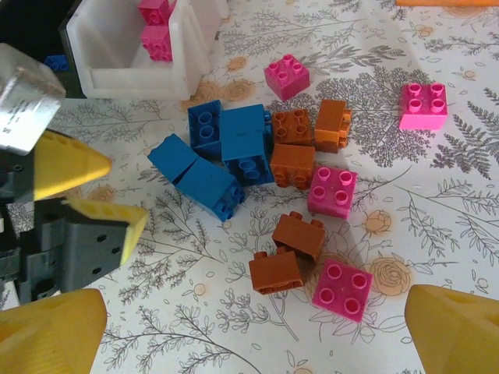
- To centre the pink brick seen at (344, 286) in view, should the wrist camera pan left or right?
- Right.
- Sorting the image centre and the pink brick seen at (344, 286) by x ascending, which comes first, the centre or the object?
- The centre.
